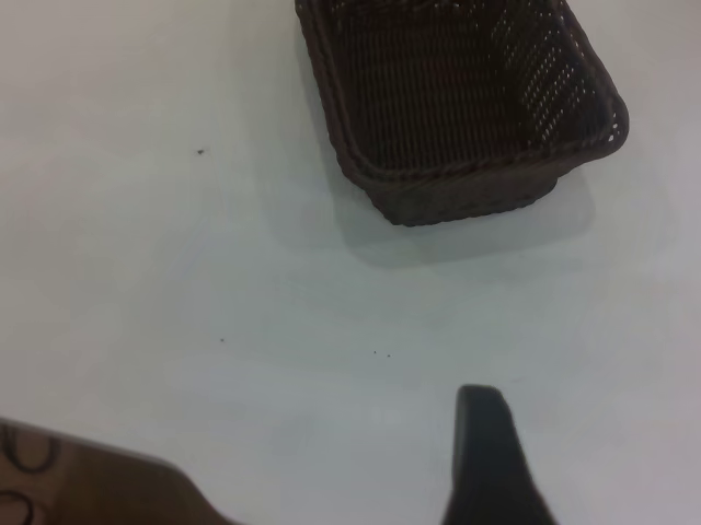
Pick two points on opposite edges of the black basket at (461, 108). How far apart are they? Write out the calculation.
Physical span ≈ 20.2 cm
Edges: (324, 113), (628, 113)
Span in pixels = 628 − 324 = 304 px
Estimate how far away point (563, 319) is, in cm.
49.1
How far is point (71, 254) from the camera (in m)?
0.516
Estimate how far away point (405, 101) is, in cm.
57.0
